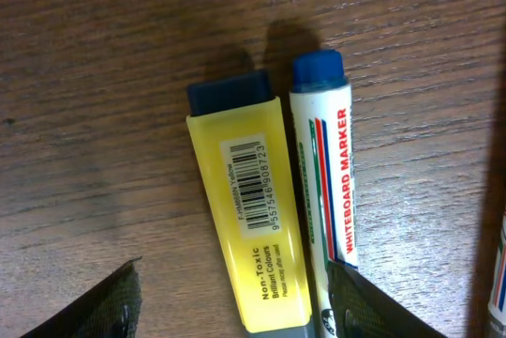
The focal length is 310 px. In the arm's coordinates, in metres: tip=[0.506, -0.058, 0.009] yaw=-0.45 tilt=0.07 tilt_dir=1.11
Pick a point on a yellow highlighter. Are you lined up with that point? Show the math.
Yellow highlighter: at (245, 216)
Where the gripper would land: (236, 276)
Error right in the picture: about 0.003 m
Error up in the picture: about 0.021 m
Picture right, in the arm's axes = (cos(yaw), sin(yaw)) = (cos(-0.45), sin(-0.45)) = (0.900, -0.435)
Picture up, in the arm's axes = (-sin(yaw), cos(yaw)) = (0.435, 0.900)
Move = error right * picture right + error up * picture up = 0.003 * (0.900, -0.435) + 0.021 * (0.435, 0.900) = (0.012, 0.018) m
New position = tip + move = (0.506, -0.058) + (0.012, 0.018) = (0.518, -0.040) m
Distance to move = sqrt(0.012^2 + 0.018^2) = 0.022 m
Lined up (within 0.02 m)? 0.022 >= 0.02, so no
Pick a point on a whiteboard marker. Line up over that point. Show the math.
Whiteboard marker: at (329, 188)
Where the gripper would land: (236, 276)
Error right in the picture: about 0.026 m
Error up in the picture: about 0.031 m
Picture right, in the arm's axes = (cos(yaw), sin(yaw)) = (cos(-0.45), sin(-0.45)) = (0.900, -0.435)
Picture up, in the arm's axes = (-sin(yaw), cos(yaw)) = (0.435, 0.900)
Move = error right * picture right + error up * picture up = 0.026 * (0.900, -0.435) + 0.031 * (0.435, 0.900) = (0.037, 0.017) m
New position = tip + move = (0.506, -0.058) + (0.037, 0.017) = (0.543, -0.041) m
Distance to move = sqrt(0.037^2 + 0.017^2) = 0.041 m
Lined up already (within 0.02 m)? 0.041 >= 0.02, so no
